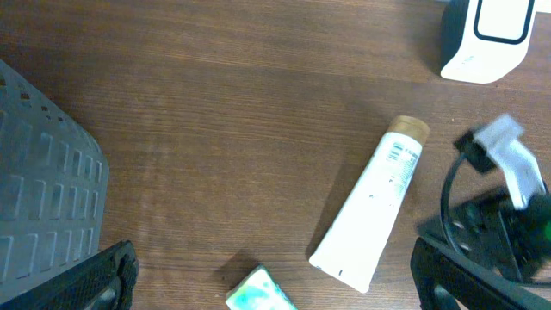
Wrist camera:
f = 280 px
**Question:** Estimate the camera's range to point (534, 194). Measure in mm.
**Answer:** 237

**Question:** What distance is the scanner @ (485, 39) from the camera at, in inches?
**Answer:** 14.0

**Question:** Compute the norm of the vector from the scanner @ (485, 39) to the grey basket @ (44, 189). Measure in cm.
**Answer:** 49.6

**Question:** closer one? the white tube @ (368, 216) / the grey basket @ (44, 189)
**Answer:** grey basket

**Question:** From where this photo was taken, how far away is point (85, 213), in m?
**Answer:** 0.275

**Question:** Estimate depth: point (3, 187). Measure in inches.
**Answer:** 6.3

